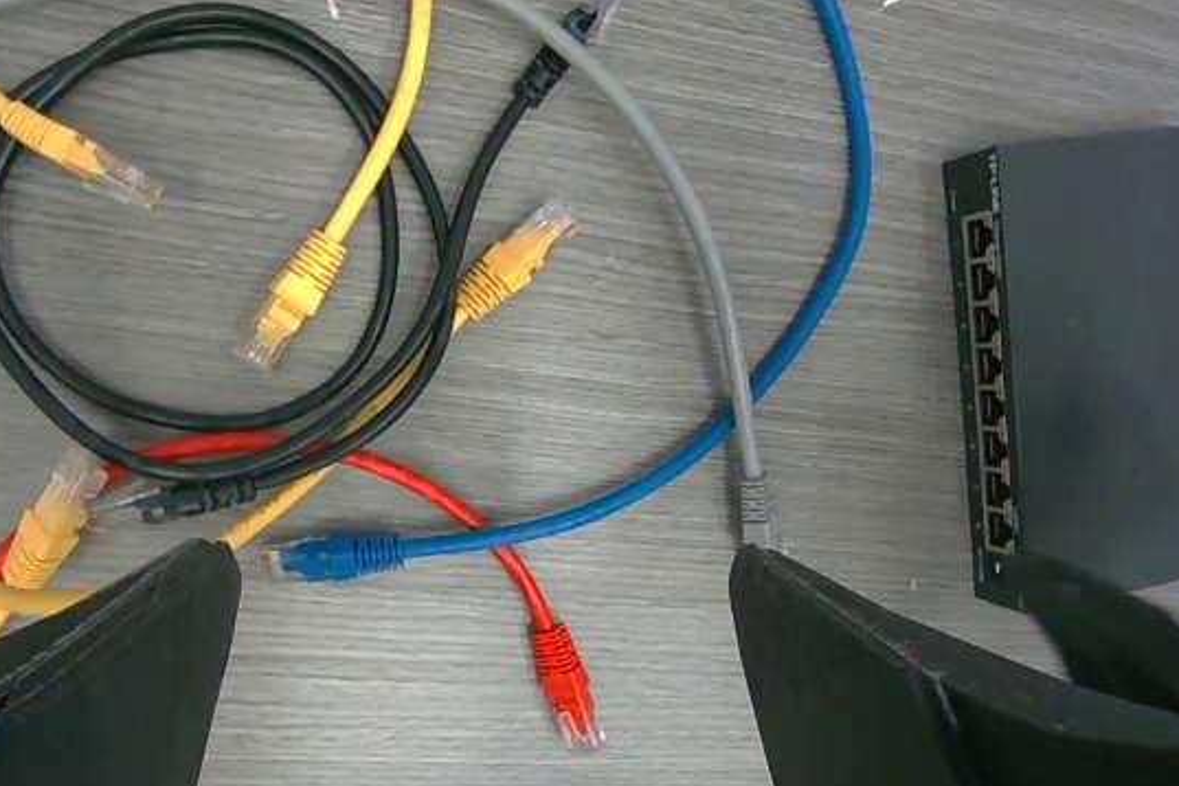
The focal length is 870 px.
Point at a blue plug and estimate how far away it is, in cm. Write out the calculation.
Location: (326, 560)
Endpoints: (273, 556), (413, 556)
Size in pixels = 413 - 273 = 140 px
True size ≈ 4.1 cm
Depth = focal length * true size / size in pixels = 870 * 4.1 / 140 = 25.5 cm
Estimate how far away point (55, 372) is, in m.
0.239
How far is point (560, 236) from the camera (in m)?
0.260
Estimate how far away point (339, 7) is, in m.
0.252
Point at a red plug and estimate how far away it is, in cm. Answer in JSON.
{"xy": [563, 692], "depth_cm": 27.5}
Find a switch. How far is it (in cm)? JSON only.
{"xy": [1094, 363], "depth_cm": 28.8}
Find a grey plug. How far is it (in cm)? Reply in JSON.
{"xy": [756, 512], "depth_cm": 28.0}
